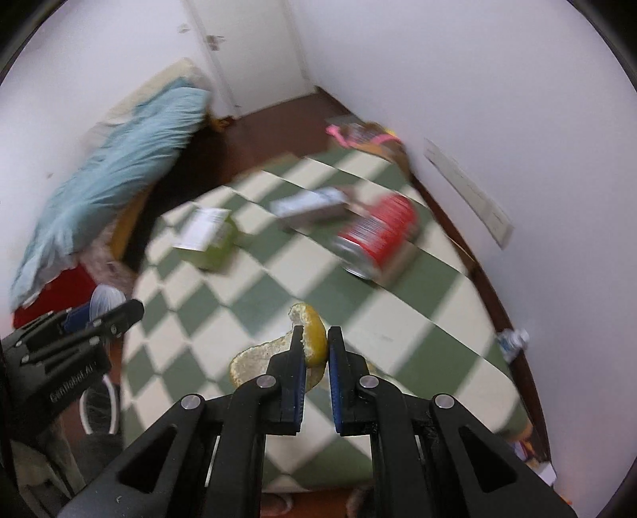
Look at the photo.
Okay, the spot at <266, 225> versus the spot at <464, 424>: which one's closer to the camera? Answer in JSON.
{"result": "spot at <464, 424>"}

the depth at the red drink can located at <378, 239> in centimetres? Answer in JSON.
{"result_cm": 27.5}

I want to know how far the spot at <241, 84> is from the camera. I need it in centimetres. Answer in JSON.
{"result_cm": 188.2}

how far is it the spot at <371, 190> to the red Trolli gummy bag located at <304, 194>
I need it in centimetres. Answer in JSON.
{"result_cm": null}

